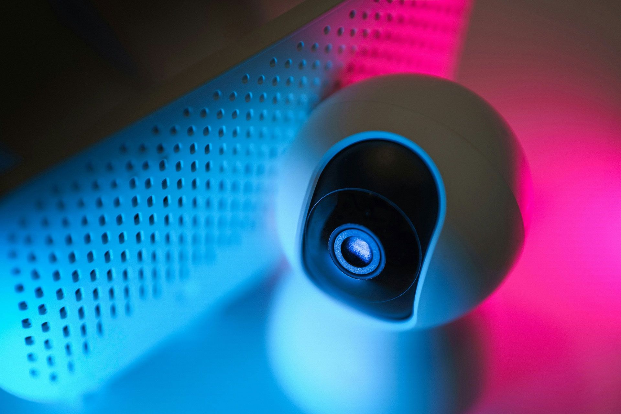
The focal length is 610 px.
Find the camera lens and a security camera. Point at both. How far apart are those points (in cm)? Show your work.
Camera lens: pixel (361, 246), depth ≈ 18.4 cm
Security camera: pixel (403, 199), depth ≈ 17.6 cm
Gap across the image ≈ 1.8 cm
Depth gap = 18.4 − 17.6 = 0.8 cm
Total distance = √(gap across the image² + depth gap²) = √(1.8² + 0.8²) = 2.0 cm
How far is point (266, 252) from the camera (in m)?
0.24
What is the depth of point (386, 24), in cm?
22.0
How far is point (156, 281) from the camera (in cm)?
20.4
